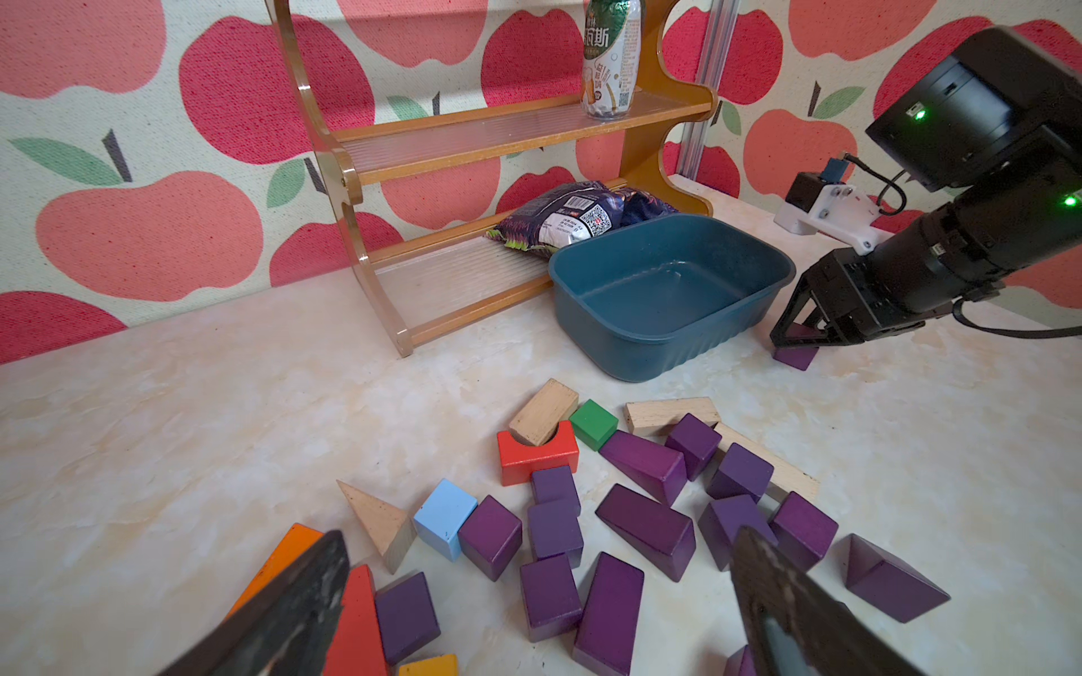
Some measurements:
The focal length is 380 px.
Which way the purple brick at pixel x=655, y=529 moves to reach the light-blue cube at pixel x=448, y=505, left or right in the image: left.
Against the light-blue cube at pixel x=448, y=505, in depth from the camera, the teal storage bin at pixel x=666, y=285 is farther.
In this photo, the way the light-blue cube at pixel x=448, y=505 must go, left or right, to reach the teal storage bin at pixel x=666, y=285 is right.
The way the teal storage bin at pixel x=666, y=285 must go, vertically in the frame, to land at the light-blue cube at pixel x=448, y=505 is down.
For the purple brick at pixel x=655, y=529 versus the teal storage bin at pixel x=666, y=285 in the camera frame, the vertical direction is down.
